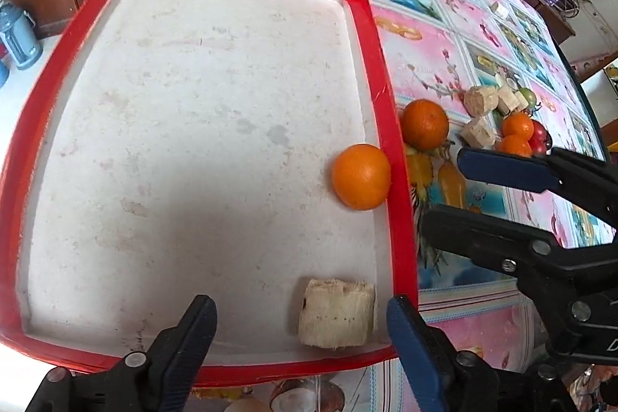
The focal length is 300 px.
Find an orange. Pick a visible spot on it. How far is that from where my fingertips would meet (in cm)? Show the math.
Where the fingertips would meet: at (300, 298), depth ≈ 13.1 cm
Orange: at (360, 170), depth ≈ 14.9 cm
Ahead = object depth − fingertip depth = 14.9 − 13.1 = 1.8 cm
Right of the fingertips ≈ 3.1 cm
Down from the fingertips ≈ -6.0 cm
Distance = √(ahead² + right² + down²) = √(1.8² + 3.1² + (-6.0)²) = 7.0 cm
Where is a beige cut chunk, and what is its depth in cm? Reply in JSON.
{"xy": [338, 310], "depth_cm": 12.1}
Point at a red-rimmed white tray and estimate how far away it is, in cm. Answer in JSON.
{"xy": [187, 115], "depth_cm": 15.0}
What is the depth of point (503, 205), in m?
0.218
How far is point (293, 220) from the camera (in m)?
0.156
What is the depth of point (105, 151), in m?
0.129
